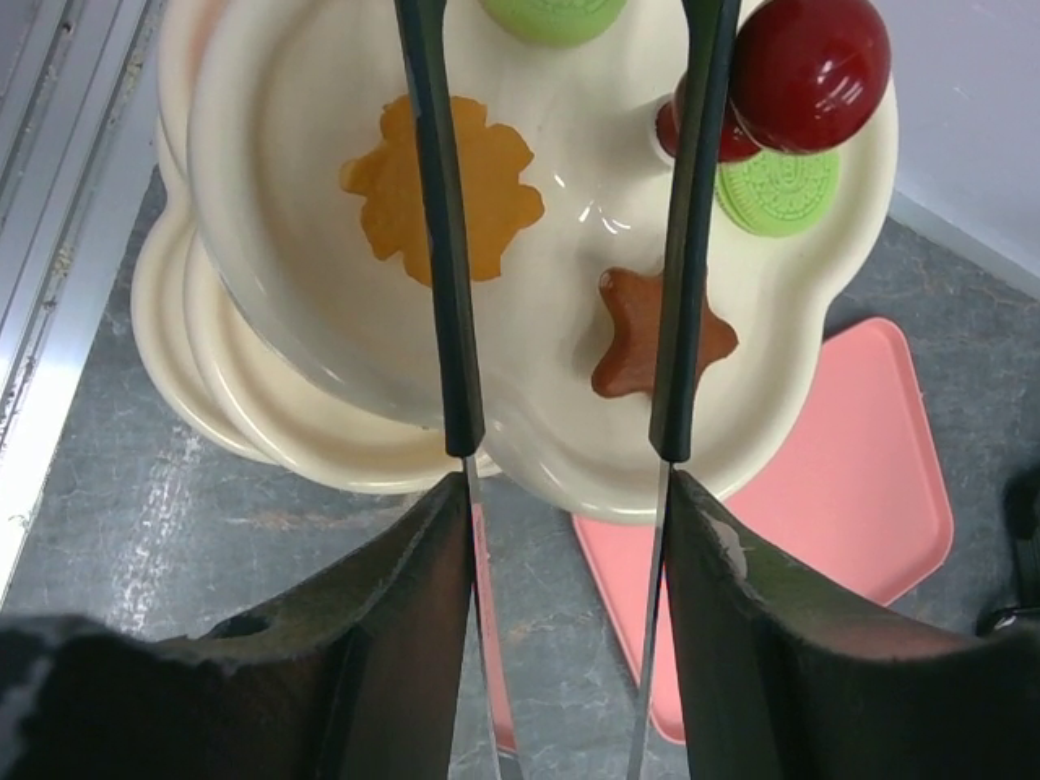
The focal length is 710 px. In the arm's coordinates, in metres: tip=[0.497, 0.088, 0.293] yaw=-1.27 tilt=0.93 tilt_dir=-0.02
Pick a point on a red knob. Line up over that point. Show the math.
Red knob: at (811, 49)
Spot straight below the gripper: (517, 463)
Offset right in the picture ≈ 0.024 m
Offset up in the picture ≈ 0.075 m
Picture right, in the arm's axes = (cos(yaw), sin(yaw)) = (cos(-1.27), sin(-1.27)) = (0.296, -0.955)
Picture up, in the arm's axes = (-sin(yaw), cos(yaw)) = (0.955, 0.296)
Move = offset right × picture right + offset up × picture up = 0.024 × (0.296, -0.955) + 0.075 × (0.955, 0.296) = (0.079, -0.001) m
New position = tip + move = (0.497, 0.088) + (0.079, -0.001) = (0.576, 0.087) m
Length of the move = √(0.079² + (-0.001)²) = 0.079 m
Already lined up (within 0.02 m)? 0.079 ≥ 0.02, so no
